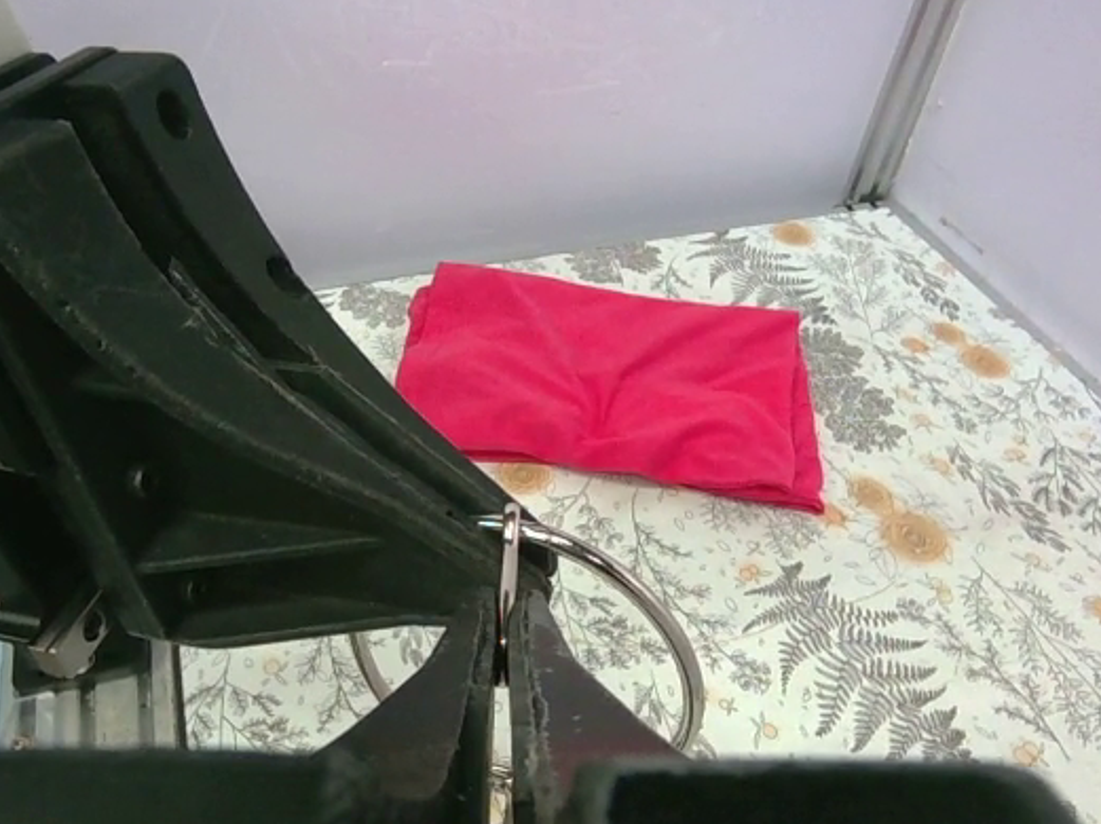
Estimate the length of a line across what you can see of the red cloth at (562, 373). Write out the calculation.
True size ≈ 30.2 cm
Endpoints: (406, 349), (813, 413)
Size in the image = √((813 - 406)² + (413 - 349)²) = 412 px
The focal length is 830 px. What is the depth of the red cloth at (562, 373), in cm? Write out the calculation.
Depth = focal length · true size / size in the image = 830 · 30.2 / 412 = 60.8 cm
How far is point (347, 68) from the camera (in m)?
0.64
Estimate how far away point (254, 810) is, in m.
0.03
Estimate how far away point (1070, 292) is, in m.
0.69
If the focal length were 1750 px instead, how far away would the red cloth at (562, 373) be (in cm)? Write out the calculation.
Depth = focal length · true size / size in the image = 1750 · 30.2 / 412 = 128.3 cm
